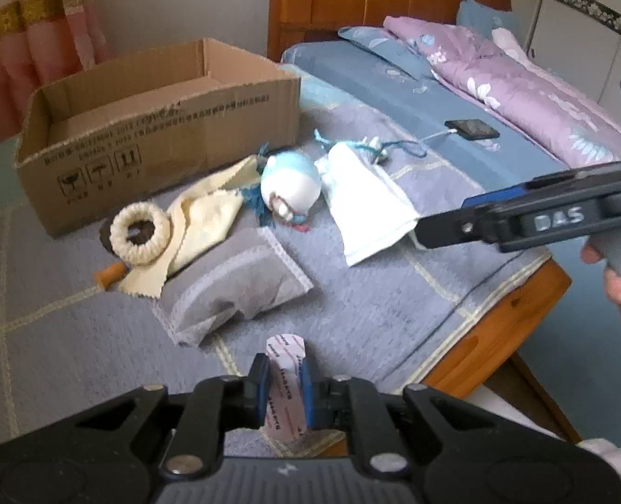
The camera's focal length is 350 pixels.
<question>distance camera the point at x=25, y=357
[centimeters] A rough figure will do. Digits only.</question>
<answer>16</answer>
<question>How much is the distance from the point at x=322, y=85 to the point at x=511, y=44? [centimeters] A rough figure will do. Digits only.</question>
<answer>144</answer>
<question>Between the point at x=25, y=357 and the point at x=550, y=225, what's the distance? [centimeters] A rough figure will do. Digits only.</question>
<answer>31</answer>
